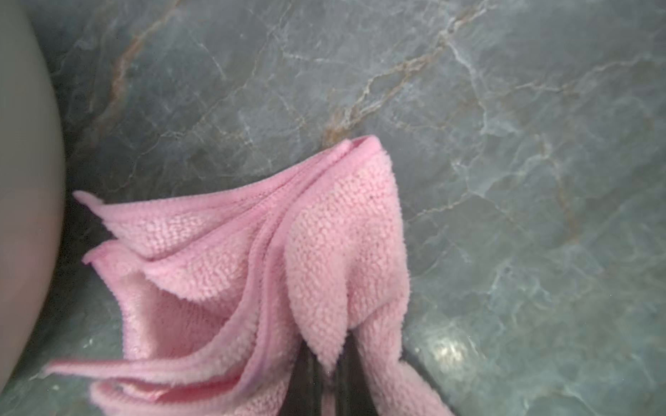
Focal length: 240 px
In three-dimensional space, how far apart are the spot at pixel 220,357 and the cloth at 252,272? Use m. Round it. Roughly 0.03 metres
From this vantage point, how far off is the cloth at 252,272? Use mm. Roughly 93 millimetres
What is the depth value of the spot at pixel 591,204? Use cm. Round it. Roughly 10 centimetres
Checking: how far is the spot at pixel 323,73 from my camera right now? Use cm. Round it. Roughly 11 centimetres
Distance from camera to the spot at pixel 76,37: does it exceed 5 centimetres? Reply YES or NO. YES
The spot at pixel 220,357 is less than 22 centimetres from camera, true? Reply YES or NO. YES
